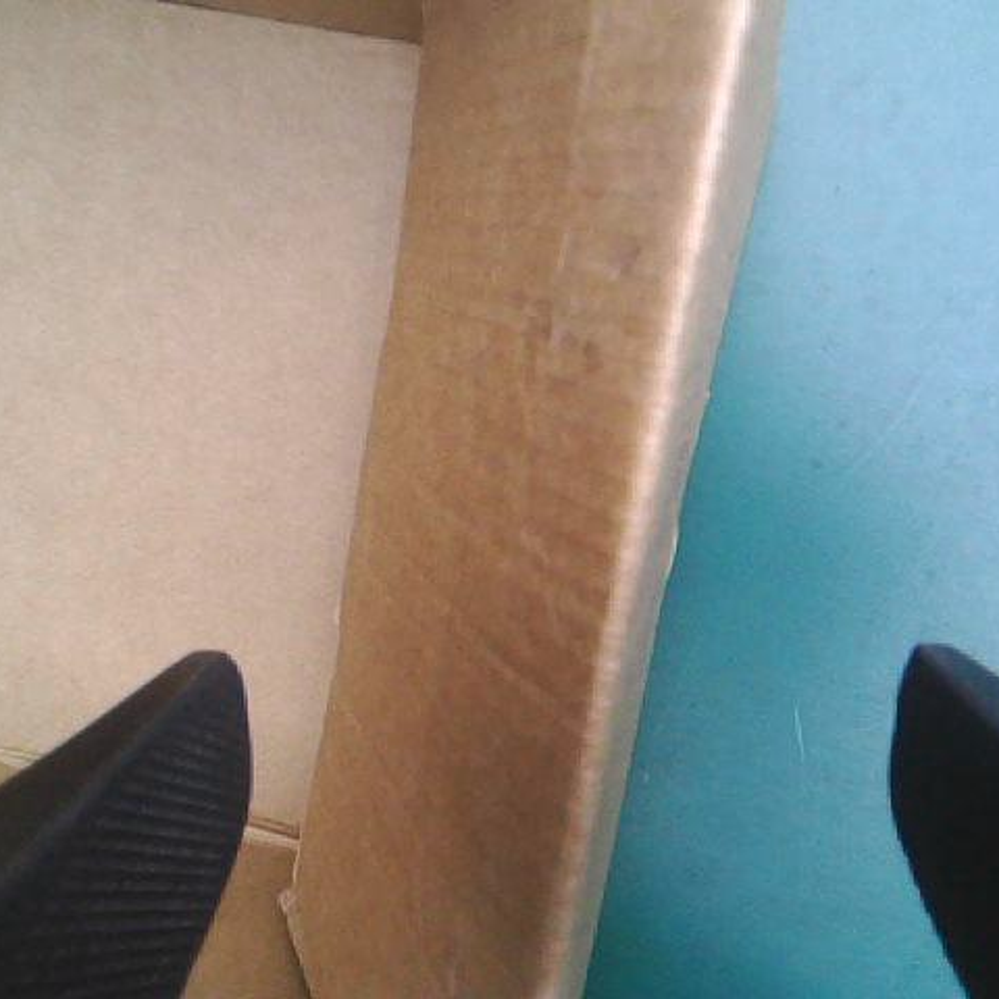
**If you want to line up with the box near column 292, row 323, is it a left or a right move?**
Left.

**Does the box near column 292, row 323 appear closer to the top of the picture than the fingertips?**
Yes.

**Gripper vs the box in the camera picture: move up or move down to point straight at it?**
Up.

